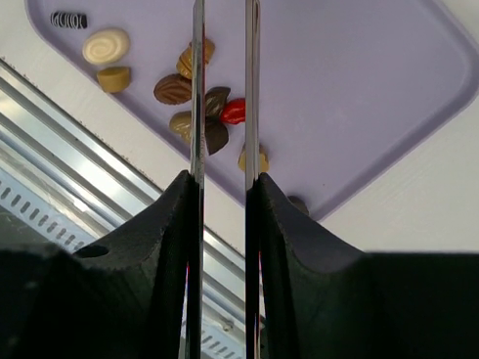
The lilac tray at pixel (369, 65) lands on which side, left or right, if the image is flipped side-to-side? left
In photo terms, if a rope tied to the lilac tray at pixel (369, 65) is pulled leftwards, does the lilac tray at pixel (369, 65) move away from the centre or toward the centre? toward the centre
